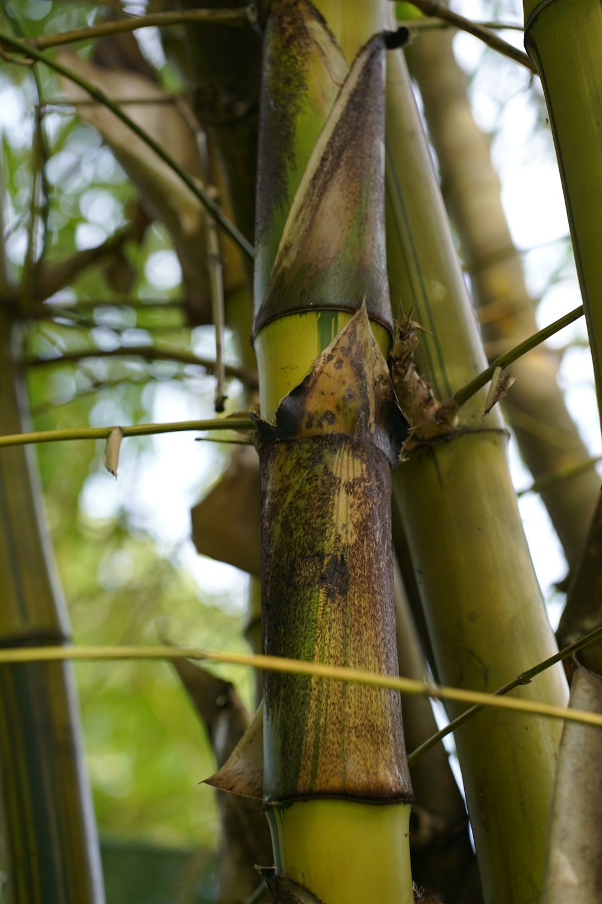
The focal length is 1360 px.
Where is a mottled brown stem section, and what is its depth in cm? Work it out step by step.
Location: (330, 578)
Opposite edges: (330, 795), (363, 307)
Apparent span = √((363 − 330)² + (795 − 307)²) = 489 px
True span ≈ 22.9 cm
Distance = focal length × true span / apparent span = 1360 × 22.9 / 489 = 63.7 cm
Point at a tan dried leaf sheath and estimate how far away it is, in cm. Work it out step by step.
Location: (418, 392)
Opposite edges: (400, 317), (432, 439)
Apparent span = √((432 − 400)² + (439 − 317)²) = 126 px
True span ≈ 6.6 cm
Distance = focal length × true span / apparent span = 1360 × 6.6 / 126 = 71.2 cm
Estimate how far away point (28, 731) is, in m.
1.046
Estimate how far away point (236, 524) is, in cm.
100.2
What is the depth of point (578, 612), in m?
0.797
